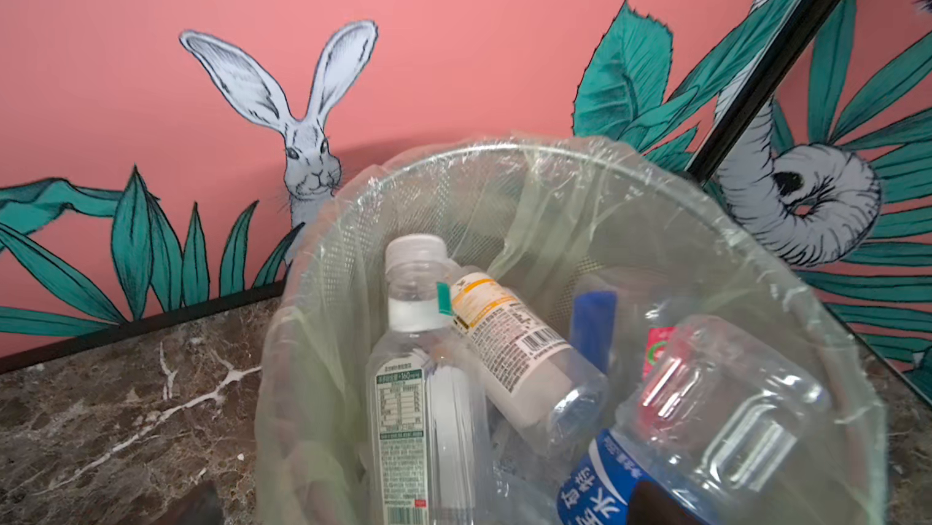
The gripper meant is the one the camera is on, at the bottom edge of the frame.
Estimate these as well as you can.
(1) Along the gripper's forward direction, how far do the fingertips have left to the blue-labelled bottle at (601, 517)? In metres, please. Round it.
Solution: 0.06
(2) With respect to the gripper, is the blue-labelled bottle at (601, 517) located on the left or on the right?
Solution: right
